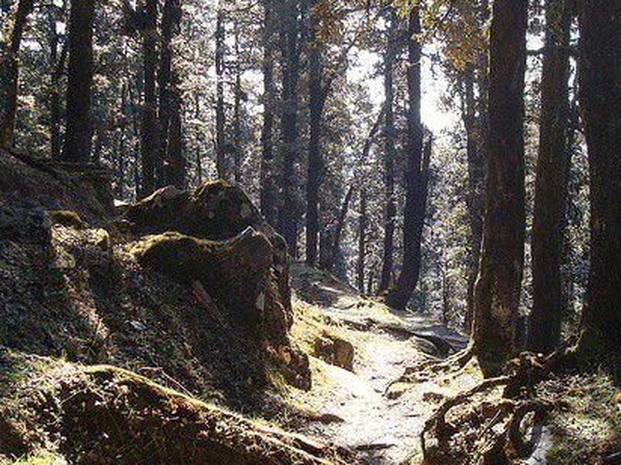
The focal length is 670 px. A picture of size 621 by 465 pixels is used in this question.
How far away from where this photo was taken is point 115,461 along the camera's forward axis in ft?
11.7

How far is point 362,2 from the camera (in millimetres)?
11123

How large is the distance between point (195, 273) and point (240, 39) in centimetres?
3031

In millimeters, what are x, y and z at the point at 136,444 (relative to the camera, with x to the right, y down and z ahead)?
(-898, 1105, 3654)

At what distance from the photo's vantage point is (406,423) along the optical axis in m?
7.98

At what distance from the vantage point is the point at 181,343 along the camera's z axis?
24.3 ft

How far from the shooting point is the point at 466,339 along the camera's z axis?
58.0 feet

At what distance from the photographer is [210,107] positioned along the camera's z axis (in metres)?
40.8

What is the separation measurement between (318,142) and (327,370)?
1893 centimetres

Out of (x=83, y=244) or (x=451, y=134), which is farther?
(x=451, y=134)

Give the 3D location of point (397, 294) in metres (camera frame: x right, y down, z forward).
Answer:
(2.93, 2.08, 22.57)

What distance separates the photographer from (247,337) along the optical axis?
27.6ft

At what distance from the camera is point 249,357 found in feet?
26.6

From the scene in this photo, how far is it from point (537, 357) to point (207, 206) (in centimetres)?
545

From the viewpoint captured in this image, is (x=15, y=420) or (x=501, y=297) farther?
(x=501, y=297)

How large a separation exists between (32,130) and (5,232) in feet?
83.8

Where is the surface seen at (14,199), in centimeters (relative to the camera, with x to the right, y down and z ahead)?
(-355, -41, 853)

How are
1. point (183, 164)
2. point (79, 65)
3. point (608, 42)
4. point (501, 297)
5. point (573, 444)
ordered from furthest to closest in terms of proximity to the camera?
point (183, 164)
point (79, 65)
point (501, 297)
point (608, 42)
point (573, 444)

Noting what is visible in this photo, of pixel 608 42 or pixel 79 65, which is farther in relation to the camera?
pixel 79 65

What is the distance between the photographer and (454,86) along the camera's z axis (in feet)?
82.3

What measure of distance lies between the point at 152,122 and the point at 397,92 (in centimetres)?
1542

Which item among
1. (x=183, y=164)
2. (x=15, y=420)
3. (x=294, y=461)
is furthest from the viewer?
(x=183, y=164)

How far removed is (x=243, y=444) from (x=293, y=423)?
364 centimetres
